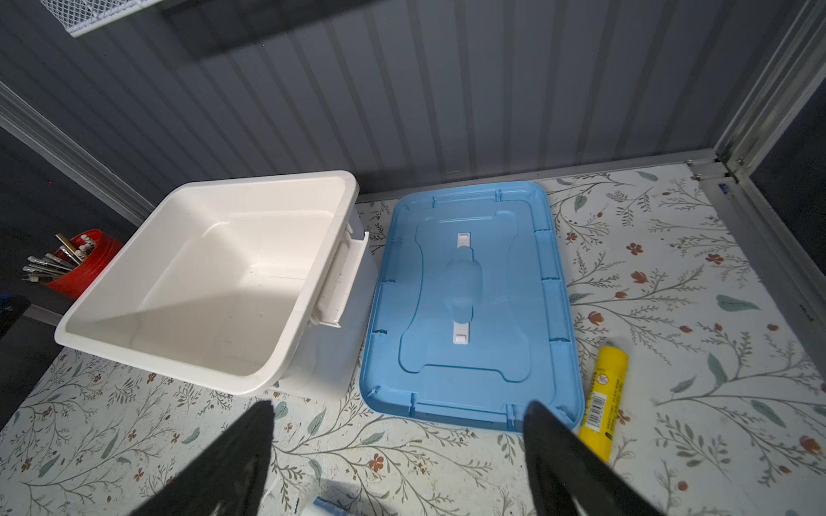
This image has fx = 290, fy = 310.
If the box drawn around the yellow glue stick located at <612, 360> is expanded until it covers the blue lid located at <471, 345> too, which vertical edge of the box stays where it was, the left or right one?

Right

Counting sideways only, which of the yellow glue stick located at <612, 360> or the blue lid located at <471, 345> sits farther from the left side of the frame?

The yellow glue stick

